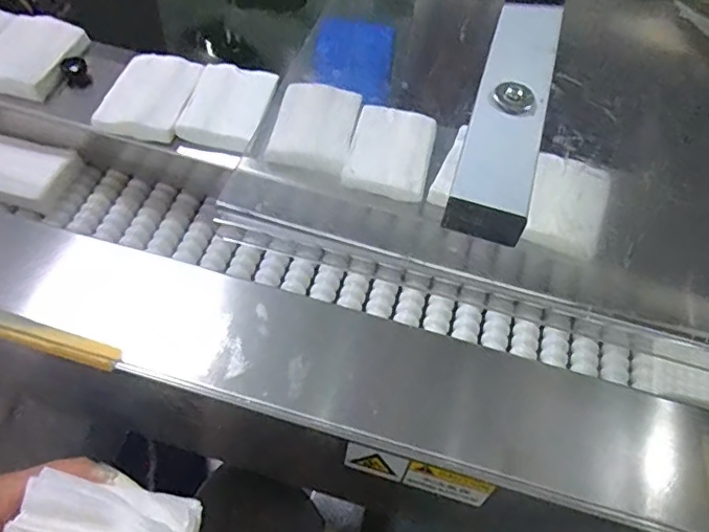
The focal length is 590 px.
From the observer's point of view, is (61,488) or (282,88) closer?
(61,488)

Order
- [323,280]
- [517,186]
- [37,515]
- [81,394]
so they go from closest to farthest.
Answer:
[517,186] < [37,515] < [323,280] < [81,394]

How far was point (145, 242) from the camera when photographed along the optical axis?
0.567 metres

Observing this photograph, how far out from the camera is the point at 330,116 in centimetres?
55.1

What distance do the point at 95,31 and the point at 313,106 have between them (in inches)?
25.25

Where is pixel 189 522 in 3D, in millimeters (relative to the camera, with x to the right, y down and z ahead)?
(-98, 153, 355)

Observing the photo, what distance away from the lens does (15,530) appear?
12.91 inches

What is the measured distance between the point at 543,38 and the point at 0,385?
75.2 cm

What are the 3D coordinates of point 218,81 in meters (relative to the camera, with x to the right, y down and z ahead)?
(-0.133, -0.179, 0.577)

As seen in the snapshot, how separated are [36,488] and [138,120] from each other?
0.314 m

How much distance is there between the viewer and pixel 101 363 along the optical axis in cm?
41.6

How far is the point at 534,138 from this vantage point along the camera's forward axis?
0.246 metres

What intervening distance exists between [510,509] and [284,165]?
32.41 inches

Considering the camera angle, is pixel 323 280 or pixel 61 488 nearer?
pixel 61 488

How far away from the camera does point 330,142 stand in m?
0.535

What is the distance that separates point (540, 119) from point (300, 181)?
1.033ft

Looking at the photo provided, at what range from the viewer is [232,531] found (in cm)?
54.9

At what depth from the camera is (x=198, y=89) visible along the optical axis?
57.0 cm

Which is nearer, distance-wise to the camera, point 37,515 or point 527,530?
point 37,515

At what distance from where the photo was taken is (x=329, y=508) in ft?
3.687

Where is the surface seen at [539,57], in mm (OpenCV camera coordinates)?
(85, -96, 274)

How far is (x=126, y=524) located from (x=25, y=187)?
13.57 inches

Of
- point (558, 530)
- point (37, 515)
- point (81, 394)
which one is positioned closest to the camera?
point (37, 515)
